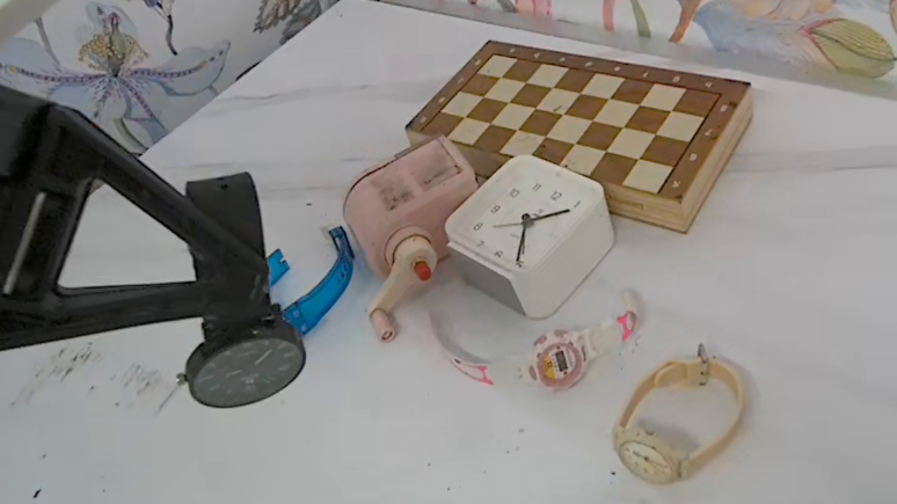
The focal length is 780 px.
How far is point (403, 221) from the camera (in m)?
0.510
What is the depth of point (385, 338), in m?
0.504
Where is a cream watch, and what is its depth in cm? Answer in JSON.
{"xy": [654, 459], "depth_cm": 39.1}
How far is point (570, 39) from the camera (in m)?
0.754
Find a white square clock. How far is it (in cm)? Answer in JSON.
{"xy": [531, 227], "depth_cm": 49.8}
